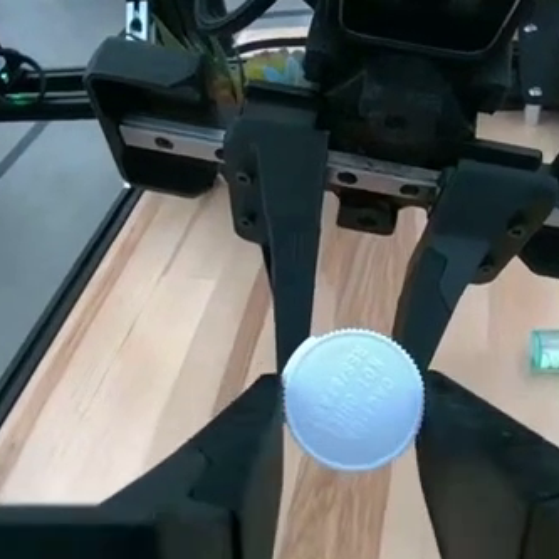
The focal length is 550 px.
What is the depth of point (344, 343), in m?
0.101
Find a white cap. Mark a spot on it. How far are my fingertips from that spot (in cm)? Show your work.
Where the fingertips would meet: pixel (346, 398), depth ≈ 10.9 cm
White cap: pixel (351, 376), depth ≈ 10.0 cm
Forward = object depth - fingertip depth = 10.0 - 10.9 = -0.9 cm
Right of the fingertips ≈ 0.0 cm
Down from the fingertips ≈ -0.5 cm
Distance = sqrt(forward^2 + right^2 + down^2) = sqrt((-0.9)^2 + 0.0^2 + (-0.5)^2) = 1.0 cm
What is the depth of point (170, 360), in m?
0.337
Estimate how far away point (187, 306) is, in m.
0.365
